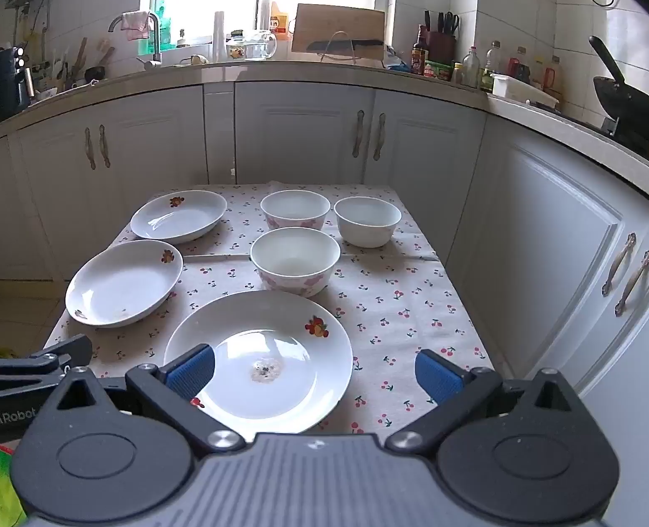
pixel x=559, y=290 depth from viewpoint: 0.572 m
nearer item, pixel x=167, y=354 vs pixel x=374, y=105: pixel x=167, y=354
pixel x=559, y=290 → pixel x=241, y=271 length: 0.679 m
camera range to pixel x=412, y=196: 0.968 m
